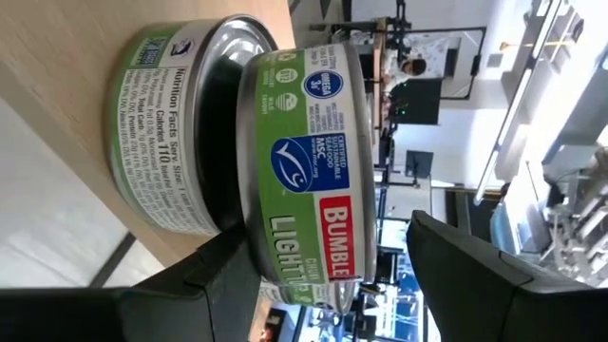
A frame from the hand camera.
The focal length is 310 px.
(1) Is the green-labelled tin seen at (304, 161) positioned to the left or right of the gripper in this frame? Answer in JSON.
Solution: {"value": "left"}
